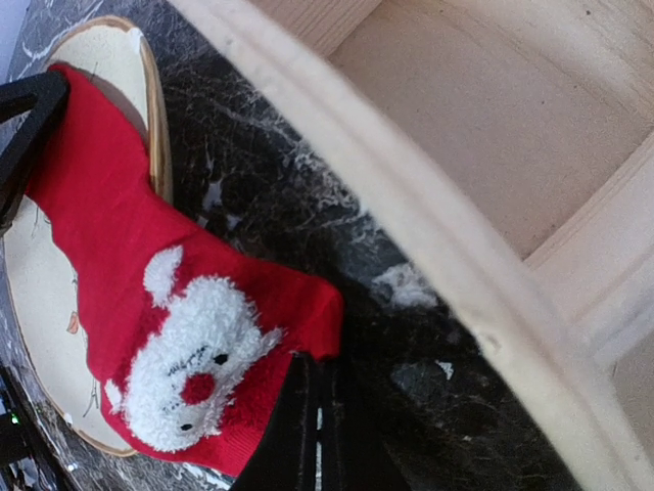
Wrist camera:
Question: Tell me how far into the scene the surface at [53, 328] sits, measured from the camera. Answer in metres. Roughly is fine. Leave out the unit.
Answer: 0.16

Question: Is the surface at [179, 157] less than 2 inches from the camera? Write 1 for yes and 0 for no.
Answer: 0

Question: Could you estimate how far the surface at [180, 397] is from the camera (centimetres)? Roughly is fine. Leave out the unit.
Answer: 8

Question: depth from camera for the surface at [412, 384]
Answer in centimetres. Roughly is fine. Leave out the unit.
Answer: 8

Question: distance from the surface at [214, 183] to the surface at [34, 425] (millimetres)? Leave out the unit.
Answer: 408

